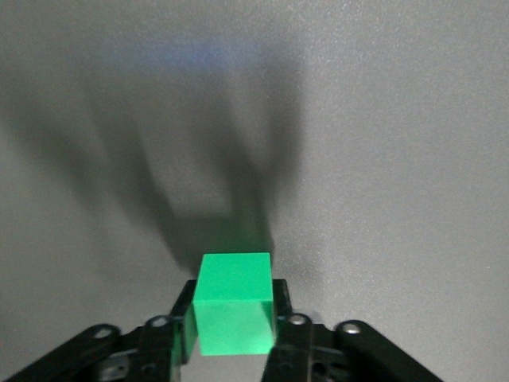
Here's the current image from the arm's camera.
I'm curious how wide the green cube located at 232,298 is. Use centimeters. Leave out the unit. 3.4
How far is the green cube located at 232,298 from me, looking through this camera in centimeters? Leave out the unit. 13.1
